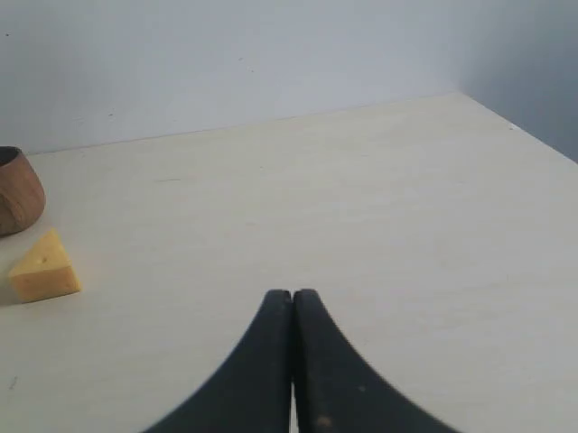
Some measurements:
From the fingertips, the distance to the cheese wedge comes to 32.7 centimetres.
